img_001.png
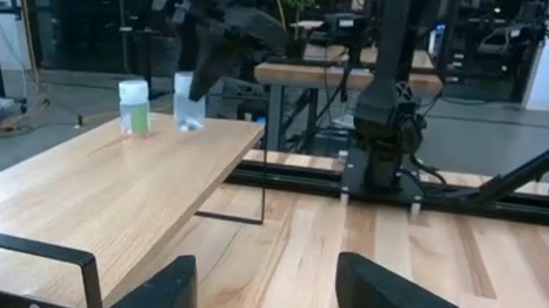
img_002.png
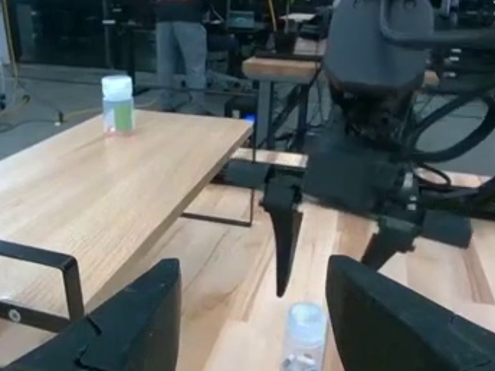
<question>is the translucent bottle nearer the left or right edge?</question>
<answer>left</answer>
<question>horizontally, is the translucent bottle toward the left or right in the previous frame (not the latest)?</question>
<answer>left</answer>
